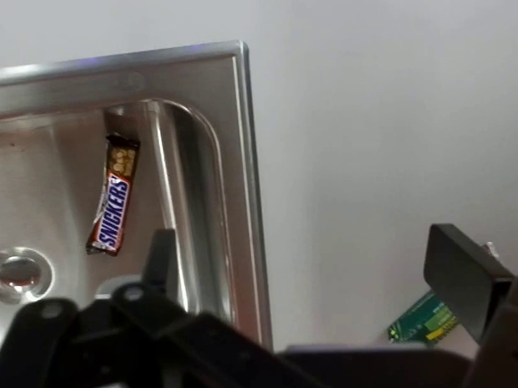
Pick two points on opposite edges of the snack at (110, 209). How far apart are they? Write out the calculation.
True span ≈ 12.7 cm
Opposite edges: (102, 252), (124, 137)
Span in pixels = √((124 - 102)² + (252 - 137)²) = 117 px
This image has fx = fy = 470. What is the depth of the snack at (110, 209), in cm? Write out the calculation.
Distance = focal length · true span / span in pixels = 470 · 12.7 / 117 = 51.0 cm
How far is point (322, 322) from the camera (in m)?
0.457
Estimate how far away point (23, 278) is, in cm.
49.8
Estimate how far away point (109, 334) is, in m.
0.112
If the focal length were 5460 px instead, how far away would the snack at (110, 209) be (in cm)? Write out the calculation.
Distance = focal length · true span / span in pixels = 5460 · 12.7 / 117 = 592.7 cm
